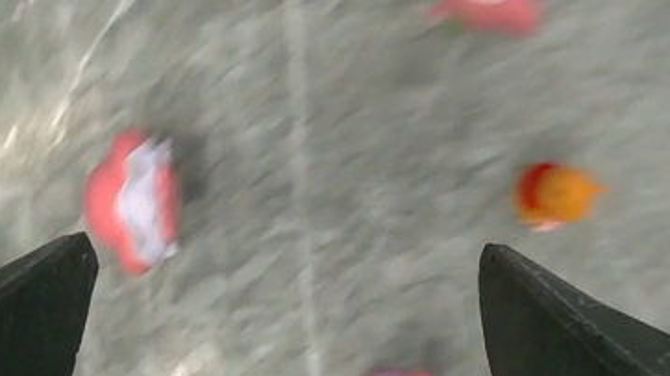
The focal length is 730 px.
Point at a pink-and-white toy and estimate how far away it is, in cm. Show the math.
Location: (134, 204)
Edges: (128, 271), (134, 130)
Size in the image = √((134 - 128)² + (271 - 130)²) = 141 px
True size ≈ 5.7 cm
Depth = focal length · true size / size in the image = 730 · 5.7 / 141 = 29.5 cm
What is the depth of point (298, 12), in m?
0.346
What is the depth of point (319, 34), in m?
0.348
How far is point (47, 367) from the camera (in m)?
0.126
